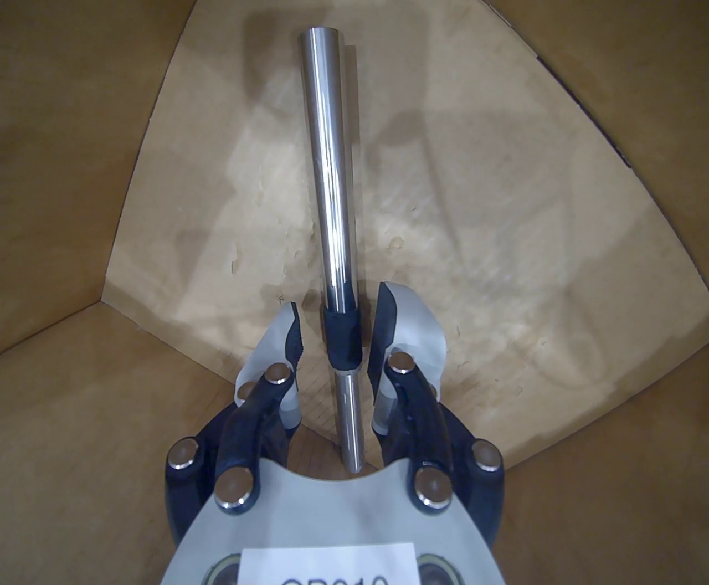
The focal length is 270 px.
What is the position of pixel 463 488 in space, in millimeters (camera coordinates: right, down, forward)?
(29, 48, 65)

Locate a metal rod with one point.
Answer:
(327, 167)

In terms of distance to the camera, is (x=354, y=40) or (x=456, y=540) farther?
(x=354, y=40)

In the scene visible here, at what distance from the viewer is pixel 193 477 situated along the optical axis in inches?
2.58

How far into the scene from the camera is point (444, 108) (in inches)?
4.65

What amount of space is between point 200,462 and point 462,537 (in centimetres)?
6.4

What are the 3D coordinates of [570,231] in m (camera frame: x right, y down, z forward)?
(0.114, -0.031, 0.130)

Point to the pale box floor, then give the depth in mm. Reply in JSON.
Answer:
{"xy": [498, 221], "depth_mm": 134}

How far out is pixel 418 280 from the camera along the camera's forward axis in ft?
0.50

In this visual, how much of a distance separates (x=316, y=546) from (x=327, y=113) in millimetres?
141

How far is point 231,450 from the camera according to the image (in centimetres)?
6.6

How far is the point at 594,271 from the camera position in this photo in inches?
5.36

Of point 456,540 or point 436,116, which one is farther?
point 436,116

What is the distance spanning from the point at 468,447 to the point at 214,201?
0.17 m

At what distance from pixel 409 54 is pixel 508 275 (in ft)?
0.39

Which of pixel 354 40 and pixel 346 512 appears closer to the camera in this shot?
pixel 346 512

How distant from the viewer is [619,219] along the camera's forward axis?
0.12 metres

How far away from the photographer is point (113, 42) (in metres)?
0.10

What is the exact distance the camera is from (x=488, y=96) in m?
0.11
